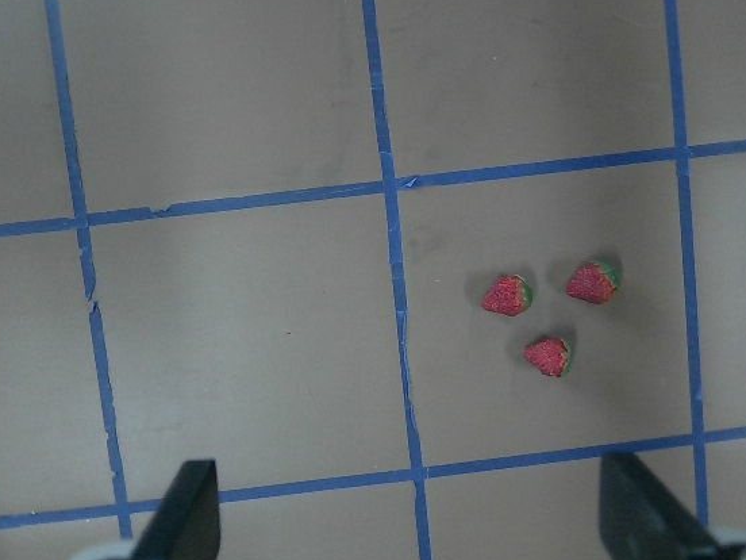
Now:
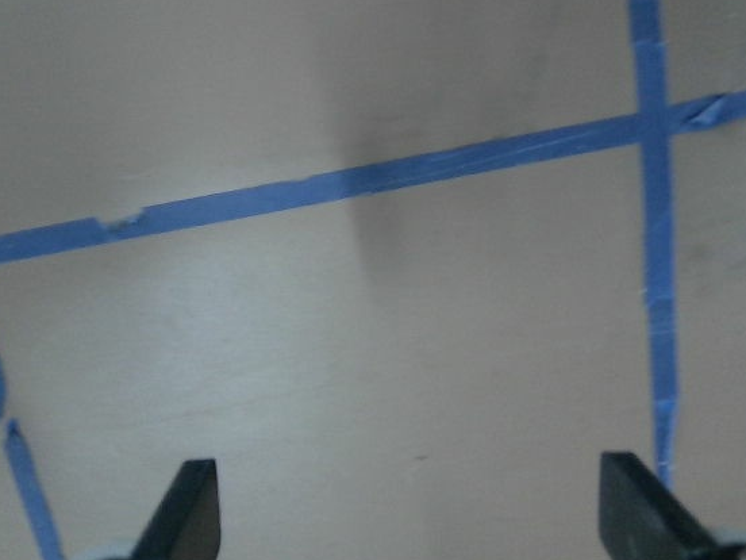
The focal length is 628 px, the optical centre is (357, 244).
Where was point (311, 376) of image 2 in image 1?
[238, 288]
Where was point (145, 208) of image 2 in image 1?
[171, 204]
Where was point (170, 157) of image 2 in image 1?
[185, 184]
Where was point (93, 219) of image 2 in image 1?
[148, 207]
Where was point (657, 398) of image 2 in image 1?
[397, 310]
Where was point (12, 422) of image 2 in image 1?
[95, 302]
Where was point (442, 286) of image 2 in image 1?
[300, 249]
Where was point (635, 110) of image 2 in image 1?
[382, 179]
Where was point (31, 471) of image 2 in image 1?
[100, 328]
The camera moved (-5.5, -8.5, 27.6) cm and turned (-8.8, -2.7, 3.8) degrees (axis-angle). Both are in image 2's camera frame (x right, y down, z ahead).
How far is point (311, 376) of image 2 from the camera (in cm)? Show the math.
Match in image 1: (238, 288)
Lens distortion: small
Without the rotation = (238, 288) rotated by (8.8, 2.7, -3.8) degrees = (268, 198)
Parallax in y = 198 - 376 = -178 px
Pixels from centre = 198 - 244 = -46 px
Depth = (focal length * move down - pixels from centre * move ahead) / parallax = (628 * (-8.5) - (-46) * 27.6) / (-178) = (-5338 - (-1269.6)) / (-178) = -4068.4 / (-178) = 22.9 cm
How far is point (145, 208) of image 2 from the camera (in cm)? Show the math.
Match in image 1: (171, 204)
Lens distortion: small
Without the rotation = (171, 204) rotated by (8.8, 2.7, -3.8) degrees = (194, 118)
Parallax in y = 118 - 208 = -90 px
Pixels from centre = 118 - 244 = -126 px
Depth = (focal length * move down - pixels from centre * move ahead) / parallax = (628 * (-8.5) - (-126) * 27.6) / (-90) = (-5338 - (-3477.6)) / (-90) = -1860.4 / (-90) = 20.7 cm
